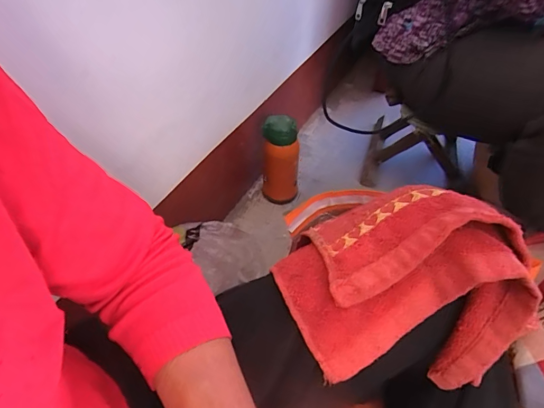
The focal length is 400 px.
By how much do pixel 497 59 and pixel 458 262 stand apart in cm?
36.6

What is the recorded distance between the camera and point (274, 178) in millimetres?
911

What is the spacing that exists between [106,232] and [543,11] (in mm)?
561

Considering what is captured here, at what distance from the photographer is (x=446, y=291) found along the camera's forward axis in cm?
29.4

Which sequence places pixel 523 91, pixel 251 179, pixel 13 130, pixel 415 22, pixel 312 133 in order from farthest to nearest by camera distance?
pixel 312 133, pixel 251 179, pixel 415 22, pixel 523 91, pixel 13 130

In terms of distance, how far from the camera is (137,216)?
294 mm

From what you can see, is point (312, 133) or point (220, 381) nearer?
point (220, 381)

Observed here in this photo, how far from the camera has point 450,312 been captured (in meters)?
0.33

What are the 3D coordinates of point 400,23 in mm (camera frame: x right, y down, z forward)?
(217, -304, 688)

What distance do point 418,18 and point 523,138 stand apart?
0.933 ft

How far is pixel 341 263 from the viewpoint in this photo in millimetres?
313

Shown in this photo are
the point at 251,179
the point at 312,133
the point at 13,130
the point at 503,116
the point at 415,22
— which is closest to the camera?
the point at 13,130

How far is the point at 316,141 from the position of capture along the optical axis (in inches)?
43.89

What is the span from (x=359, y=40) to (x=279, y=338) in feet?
2.24

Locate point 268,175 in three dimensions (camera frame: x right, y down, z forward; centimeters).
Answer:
(-0.8, -6.5, 91.8)

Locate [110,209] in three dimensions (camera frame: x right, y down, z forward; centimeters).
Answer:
(-11.0, 0.4, 27.1)

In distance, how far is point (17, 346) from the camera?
201mm

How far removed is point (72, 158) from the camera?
255 millimetres

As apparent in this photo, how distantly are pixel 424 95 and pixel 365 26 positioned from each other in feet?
0.67

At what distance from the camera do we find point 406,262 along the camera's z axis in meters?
0.30

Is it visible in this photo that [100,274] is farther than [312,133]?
No

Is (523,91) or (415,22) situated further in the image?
(415,22)
